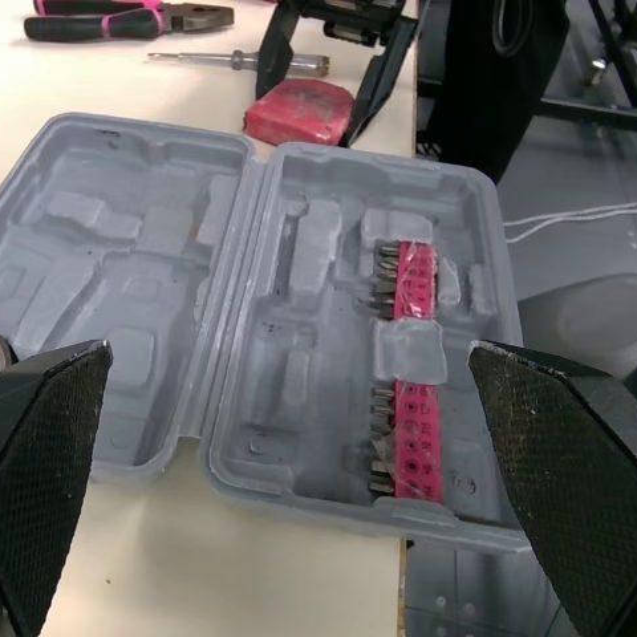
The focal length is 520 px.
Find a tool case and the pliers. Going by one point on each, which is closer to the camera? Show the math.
Tool case: at (219, 264), depth ≈ 23.1 cm
Pliers: at (84, 20), depth ≈ 37.6 cm
Depths: 23.1 < 37.6
Closer: tool case
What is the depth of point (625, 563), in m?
0.060
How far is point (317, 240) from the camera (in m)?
0.247
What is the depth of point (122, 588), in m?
0.169
